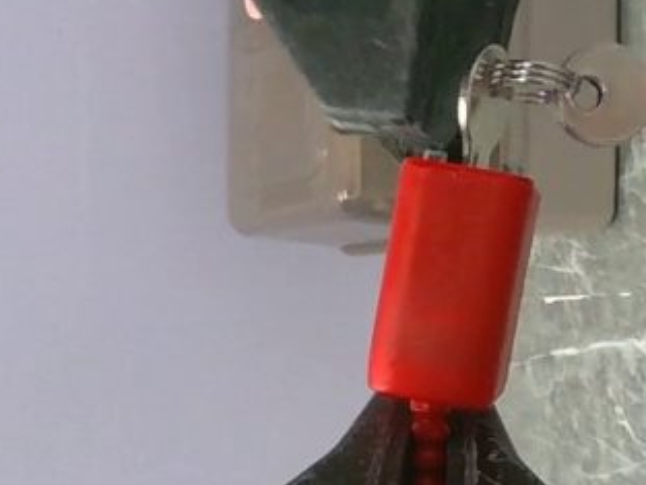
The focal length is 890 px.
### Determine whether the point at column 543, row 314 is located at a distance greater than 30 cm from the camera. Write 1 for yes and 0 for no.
1

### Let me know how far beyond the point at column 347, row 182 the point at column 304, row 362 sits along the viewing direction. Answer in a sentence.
Along the depth axis, the point at column 304, row 362 lies beyond the point at column 347, row 182 by 23.2 cm.

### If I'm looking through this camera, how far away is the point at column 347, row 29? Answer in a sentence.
From the lens, the point at column 347, row 29 is about 10.7 cm away.

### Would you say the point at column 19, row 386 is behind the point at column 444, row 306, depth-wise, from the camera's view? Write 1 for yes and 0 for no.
1

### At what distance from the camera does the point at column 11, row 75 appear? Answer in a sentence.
Measured from the camera, the point at column 11, row 75 is 68.4 cm away.

